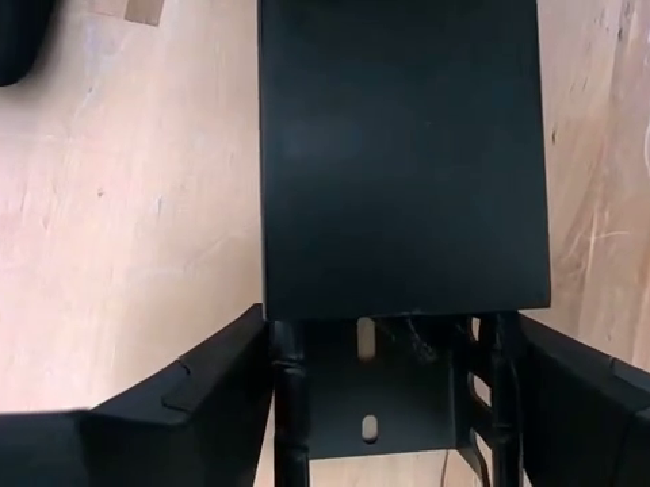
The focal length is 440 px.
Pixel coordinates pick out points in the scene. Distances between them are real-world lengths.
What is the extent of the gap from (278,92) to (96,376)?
0.299ft

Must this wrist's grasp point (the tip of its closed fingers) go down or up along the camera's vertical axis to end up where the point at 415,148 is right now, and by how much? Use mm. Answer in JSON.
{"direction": "up", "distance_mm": 37}

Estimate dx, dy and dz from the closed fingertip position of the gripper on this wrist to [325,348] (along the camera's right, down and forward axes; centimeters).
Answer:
(-1.5, 0.7, 0.3)

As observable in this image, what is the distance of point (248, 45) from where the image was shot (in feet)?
0.406

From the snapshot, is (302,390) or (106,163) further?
(106,163)

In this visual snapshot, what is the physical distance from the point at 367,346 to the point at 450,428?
3.2 centimetres

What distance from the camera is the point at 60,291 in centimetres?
11.9

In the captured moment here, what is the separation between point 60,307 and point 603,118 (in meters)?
0.165

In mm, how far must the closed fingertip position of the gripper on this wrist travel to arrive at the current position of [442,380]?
22

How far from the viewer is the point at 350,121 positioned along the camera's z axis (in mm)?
78

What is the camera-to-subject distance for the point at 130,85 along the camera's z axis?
122 millimetres

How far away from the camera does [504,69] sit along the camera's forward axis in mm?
79

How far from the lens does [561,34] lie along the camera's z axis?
0.129 meters

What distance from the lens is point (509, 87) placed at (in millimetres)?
79

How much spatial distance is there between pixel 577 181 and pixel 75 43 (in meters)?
0.148

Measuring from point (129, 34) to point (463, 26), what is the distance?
0.092 metres

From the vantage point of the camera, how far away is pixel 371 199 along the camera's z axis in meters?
0.077

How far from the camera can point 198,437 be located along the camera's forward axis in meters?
0.059

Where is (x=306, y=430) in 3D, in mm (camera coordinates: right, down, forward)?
(-3, 36, 83)

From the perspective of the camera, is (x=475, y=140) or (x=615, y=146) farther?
(x=615, y=146)

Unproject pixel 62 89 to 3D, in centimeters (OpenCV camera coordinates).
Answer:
(-7.1, -4.1, 12.1)

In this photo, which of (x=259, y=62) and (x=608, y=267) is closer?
(x=259, y=62)

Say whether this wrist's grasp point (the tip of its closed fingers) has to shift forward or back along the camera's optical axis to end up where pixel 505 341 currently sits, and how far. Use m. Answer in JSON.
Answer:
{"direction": "back", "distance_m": 0.023}

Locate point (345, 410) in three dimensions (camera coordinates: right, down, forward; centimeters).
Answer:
(0.6, 4.3, 11.3)

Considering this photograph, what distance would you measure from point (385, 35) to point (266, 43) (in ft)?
0.070
